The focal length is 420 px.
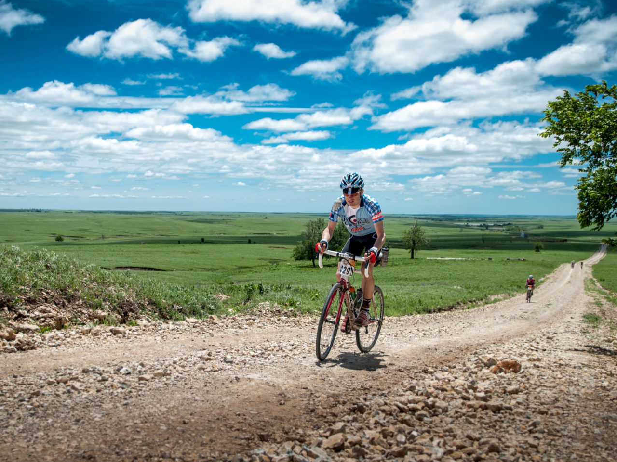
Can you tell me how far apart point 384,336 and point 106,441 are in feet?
27.5

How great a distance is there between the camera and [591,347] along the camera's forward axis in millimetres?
11095

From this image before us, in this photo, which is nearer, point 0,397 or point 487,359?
point 0,397

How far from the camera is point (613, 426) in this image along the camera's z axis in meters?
4.84

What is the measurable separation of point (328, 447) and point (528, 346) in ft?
25.9

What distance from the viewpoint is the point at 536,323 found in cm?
1796

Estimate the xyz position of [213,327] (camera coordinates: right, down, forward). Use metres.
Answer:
(-2.55, 2.59, 11.15)

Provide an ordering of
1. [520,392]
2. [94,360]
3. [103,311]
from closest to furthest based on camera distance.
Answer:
[520,392] < [94,360] < [103,311]

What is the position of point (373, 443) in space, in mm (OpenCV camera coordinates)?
(705, 2305, 4512)

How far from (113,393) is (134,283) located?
25.7ft

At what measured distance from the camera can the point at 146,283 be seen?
43.8 feet

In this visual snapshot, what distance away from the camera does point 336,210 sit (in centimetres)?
830

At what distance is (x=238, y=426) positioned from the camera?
4.76 meters

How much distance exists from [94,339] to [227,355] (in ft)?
10.8

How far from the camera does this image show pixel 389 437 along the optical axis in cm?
465

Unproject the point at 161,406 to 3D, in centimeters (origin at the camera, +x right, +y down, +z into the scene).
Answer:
(-183, 220, 515)

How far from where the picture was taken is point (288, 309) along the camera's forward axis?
1398 cm

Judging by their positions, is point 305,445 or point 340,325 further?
point 340,325

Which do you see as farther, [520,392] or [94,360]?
[94,360]

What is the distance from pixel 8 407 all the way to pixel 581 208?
13224mm

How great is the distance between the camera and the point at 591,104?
482 inches

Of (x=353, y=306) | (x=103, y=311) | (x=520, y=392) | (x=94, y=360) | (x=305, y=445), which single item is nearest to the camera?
(x=305, y=445)

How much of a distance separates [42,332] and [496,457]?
29.3 ft
